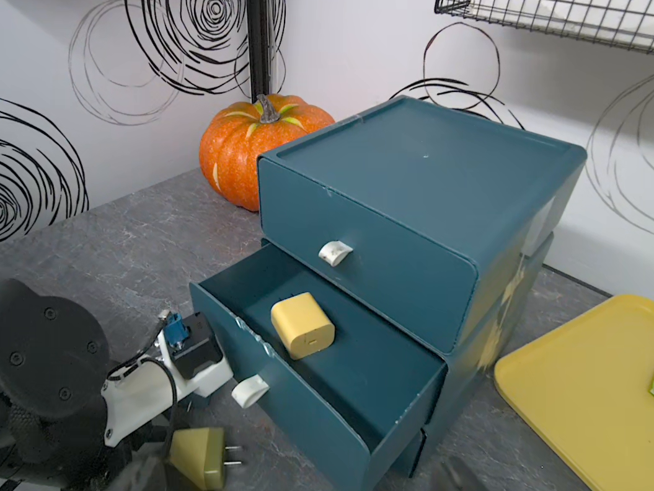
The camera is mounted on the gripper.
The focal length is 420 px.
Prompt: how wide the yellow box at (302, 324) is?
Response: 0.040 m

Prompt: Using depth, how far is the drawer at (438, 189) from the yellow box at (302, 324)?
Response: 0.143 m

